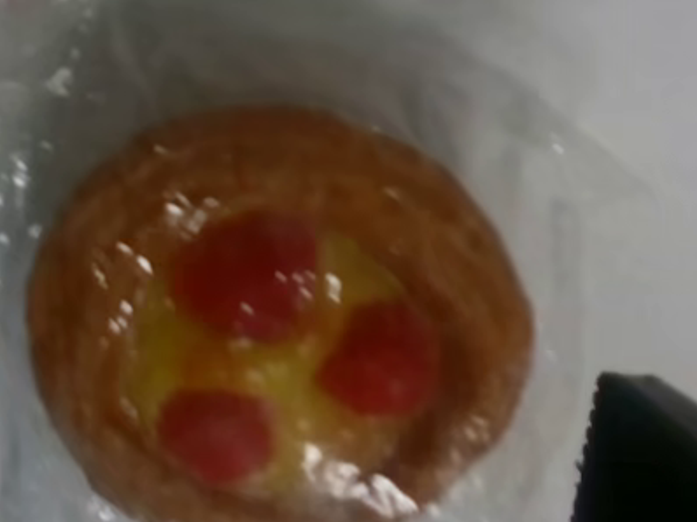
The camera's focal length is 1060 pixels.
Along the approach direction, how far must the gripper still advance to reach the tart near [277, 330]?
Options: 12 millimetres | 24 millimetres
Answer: 24 millimetres
